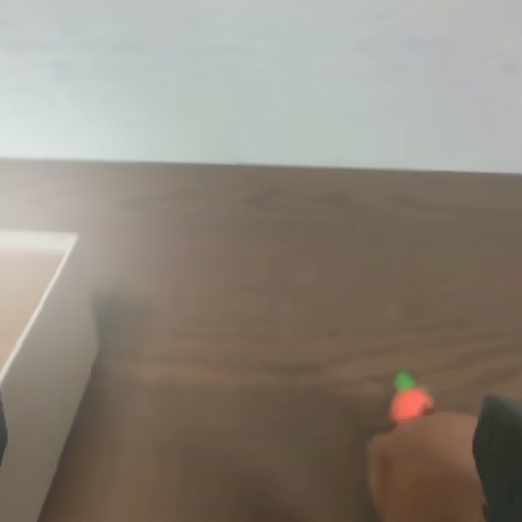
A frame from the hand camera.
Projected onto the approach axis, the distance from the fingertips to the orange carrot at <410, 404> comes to 5.7in.
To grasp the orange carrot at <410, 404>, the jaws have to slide right.
